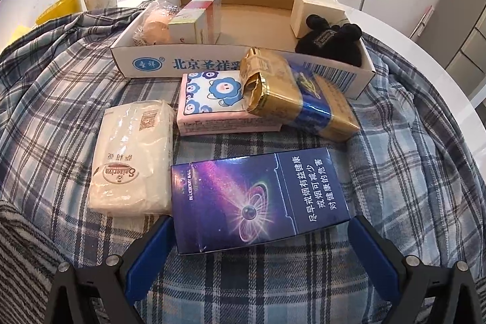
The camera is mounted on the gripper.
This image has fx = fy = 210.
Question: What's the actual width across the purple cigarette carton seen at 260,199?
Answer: 0.047 m

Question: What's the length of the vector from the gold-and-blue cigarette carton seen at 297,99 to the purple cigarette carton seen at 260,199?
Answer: 0.059 m

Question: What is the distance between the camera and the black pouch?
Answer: 0.158 m

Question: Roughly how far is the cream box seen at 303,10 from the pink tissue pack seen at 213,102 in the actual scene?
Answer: 0.156 m

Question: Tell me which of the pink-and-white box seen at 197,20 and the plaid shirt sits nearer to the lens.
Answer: The pink-and-white box

